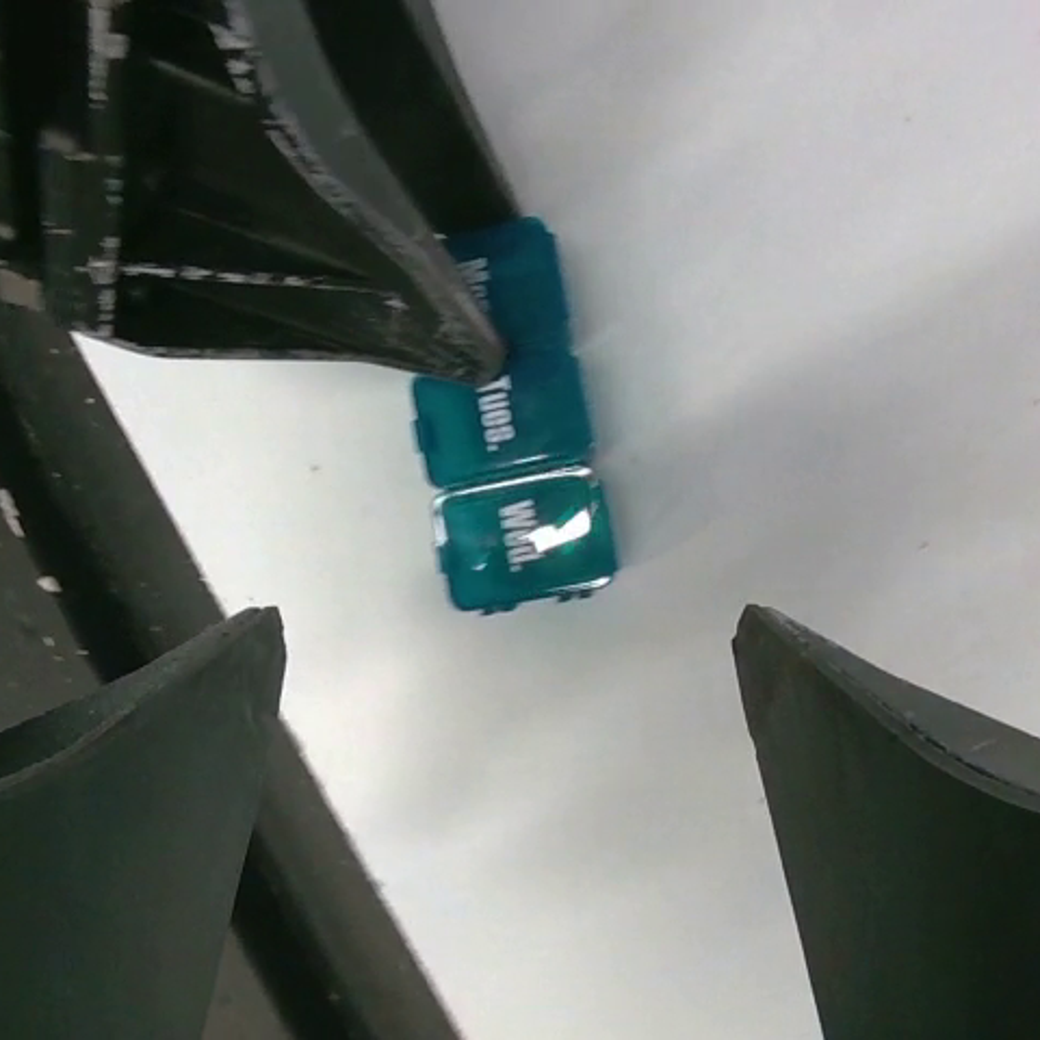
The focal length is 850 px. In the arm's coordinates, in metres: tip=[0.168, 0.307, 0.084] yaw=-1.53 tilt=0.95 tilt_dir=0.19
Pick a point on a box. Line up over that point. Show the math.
Box: pixel (516, 531)
Spot straight below the gripper: (559, 606)
Error right in the picture ≈ -0.008 m
Error up in the picture ≈ 0.018 m
Picture right, in the arm's axes = (cos(yaw), sin(yaw)) = (cos(-1.53), sin(-1.53)) = (0.041, -0.999)
Picture up, in the arm's axes = (-sin(yaw), cos(yaw)) = (0.999, 0.041)
Move = error right × picture right + error up × picture up = -0.008 × (0.041, -0.999) + 0.018 × (0.999, 0.041) = (0.018, 0.009) m
New position = tip + move = (0.168, 0.307) + (0.018, 0.009) = (0.186, 0.316) m
Distance to move = √(0.018² + 0.009²) = 0.02012 m
Lined up before the move (within 0.02 m)? 0.02012 ≥ 0.02, so no
